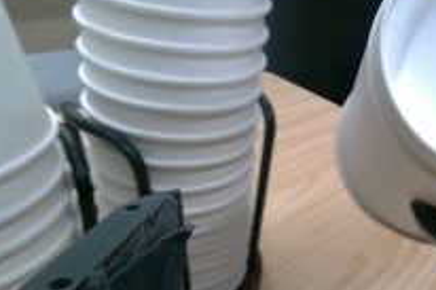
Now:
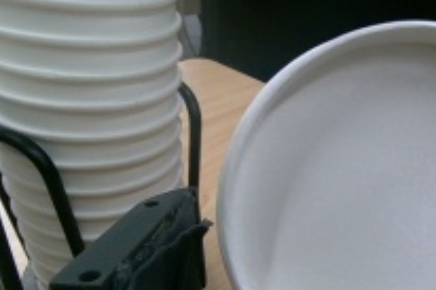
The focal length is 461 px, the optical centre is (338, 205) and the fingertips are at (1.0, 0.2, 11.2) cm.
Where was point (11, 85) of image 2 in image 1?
[114, 86]
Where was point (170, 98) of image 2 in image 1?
[250, 106]
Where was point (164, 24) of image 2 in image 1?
[254, 35]
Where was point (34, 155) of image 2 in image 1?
[128, 152]
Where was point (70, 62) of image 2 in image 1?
[170, 67]
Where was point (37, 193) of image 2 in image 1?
[125, 188]
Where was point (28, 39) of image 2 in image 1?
[135, 44]
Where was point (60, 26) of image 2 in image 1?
[164, 33]
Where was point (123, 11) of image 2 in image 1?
[221, 21]
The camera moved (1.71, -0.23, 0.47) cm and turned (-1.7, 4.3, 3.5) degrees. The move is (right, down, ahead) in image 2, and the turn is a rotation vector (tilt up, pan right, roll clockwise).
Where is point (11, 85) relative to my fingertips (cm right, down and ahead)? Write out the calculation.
Same point in image 1: (114, 86)
Lens distortion: small
With the camera's turn undone = (114, 86) rotated by (1.7, -4.3, -3.5) degrees = (60, 82)
Parallax in x = 60 - 11 = 49 px
Pixels from centre = 60 - 338 = -278 px
Depth = (focal length * move right - pixels from centre * move ahead) / parallax = (461 * 1.71 - (-278) * 0.47) / 49 = (788.31 - (-130.66)) / 49 = 918.97 / 49 = 18.8 cm
Right of the camera ~ -13.5 cm
Down from the camera ~ -4.9 cm
From the fingertips = (right, down, depth) - fingertips = (-13.5, -4.9, 18.8) - (1.0, 0.2, 11.2) = (-14.5, -5.1, 7.6) cm
Between the fingers? no
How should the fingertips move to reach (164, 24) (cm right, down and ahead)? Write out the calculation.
Same point in image 1: (254, 35)
Lens distortion: small
With the camera's turn undone = (254, 35) rotated by (1.7, -4.3, -3.5) degrees = (205, 23)
Parallax in x = 205 - 164 = 41 px
Pixels from centre = 205 - 338 = -133 px
Depth = (focal length * move right - pixels from centre * move ahead) / parallax = (461 * 1.71 - (-133) * 0.47) / 41 = (788.31 - (-62.51)) / 41 = 850.82 / 41 = 20.8 cm
Right of the camera = (x - centre x) * depth / focal length = (164 - 338) * 20.8 / 461 = -7.9 cm
Down from the camera = (y - centre y) * depth / focal length = (24 - 205) * 20.8 / 461 = -8.2 cm
From the fingertips = (right, down, depth) - fingertips = (-7.9, -8.2, 20.8) - (1.0, 0.2, 11.2) = (-8.9, -8.4, 9.6) cm
Between the fingers? no
